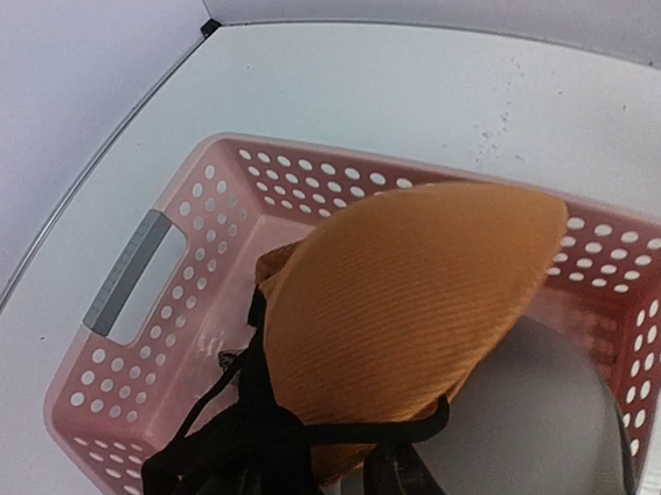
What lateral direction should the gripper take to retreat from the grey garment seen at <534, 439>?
left
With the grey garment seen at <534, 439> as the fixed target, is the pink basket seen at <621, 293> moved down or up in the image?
down
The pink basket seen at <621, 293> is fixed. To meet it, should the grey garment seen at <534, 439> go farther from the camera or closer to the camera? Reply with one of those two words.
farther
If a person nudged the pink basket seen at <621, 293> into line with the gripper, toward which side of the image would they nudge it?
left
